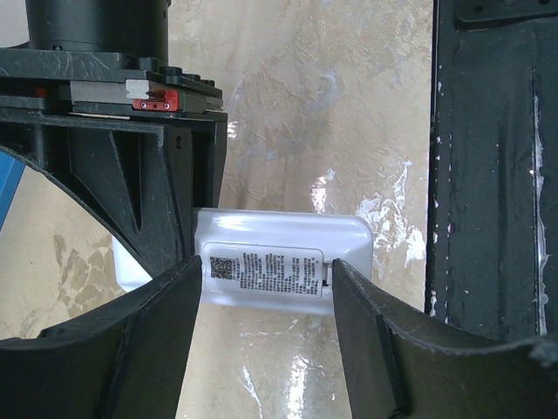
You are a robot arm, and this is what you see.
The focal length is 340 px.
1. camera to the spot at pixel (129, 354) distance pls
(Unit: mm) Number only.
79
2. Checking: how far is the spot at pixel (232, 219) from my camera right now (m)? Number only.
0.155
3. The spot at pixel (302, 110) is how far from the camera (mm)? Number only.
284
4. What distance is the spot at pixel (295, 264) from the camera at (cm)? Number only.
15.0
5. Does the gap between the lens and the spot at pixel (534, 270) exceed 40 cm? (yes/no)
no
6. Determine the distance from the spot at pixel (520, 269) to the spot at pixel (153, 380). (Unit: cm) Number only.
21.9
